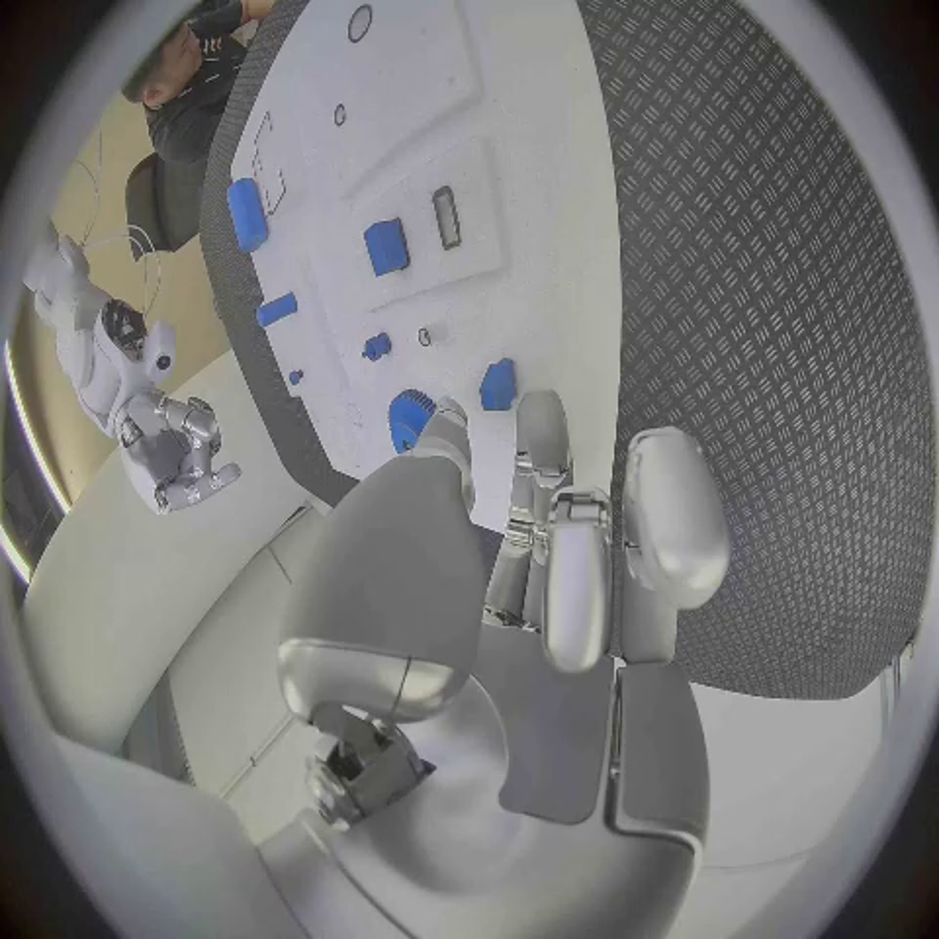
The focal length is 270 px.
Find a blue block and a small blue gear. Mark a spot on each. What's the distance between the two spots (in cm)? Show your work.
Blue block: pixel (386, 243), depth ≈ 11.3 cm
Small blue gear: pixel (409, 411), depth ≈ 18.8 cm
Difference across the image ≈ 5.9 cm
Depth difference = 18.8 − 11.3 = 7.5 cm
Total distance = √(difference across the image² + depth difference²) = √(5.9² + 7.5²) = 9.5 cm
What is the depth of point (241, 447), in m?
1.08
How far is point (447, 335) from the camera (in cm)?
15.1
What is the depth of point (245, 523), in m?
1.15
